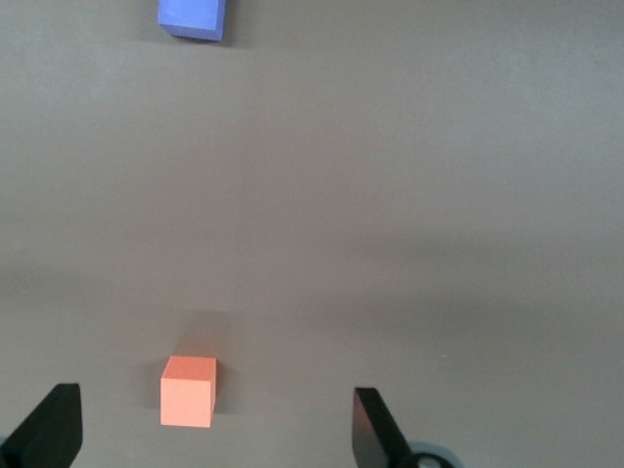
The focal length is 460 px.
1. Suppose a half-photo thumbnail must include the orange block at pixel x=189, y=380. Which half, right or left, should it show?
left
2. If the camera pans right, does the orange block at pixel x=189, y=380 leave the frame earlier or later than whatever is at the centre right now?
earlier
